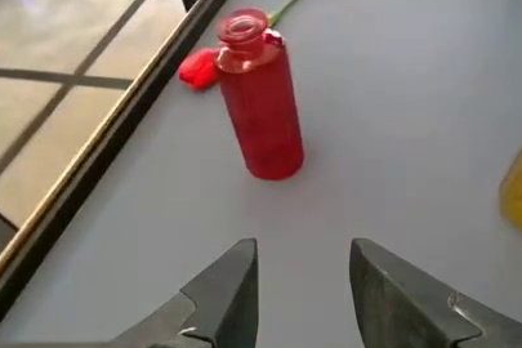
**Question:** Assuming identical actual sizes, which would cover fewer pixels: the red rosebud or the red vase?
(a) the red vase
(b) the red rosebud
**Answer:** (b)

**Question:** If you set aside whichever of the red rosebud and the red vase is farther from the camera, is the red rosebud what remains?
(a) yes
(b) no
**Answer:** (b)

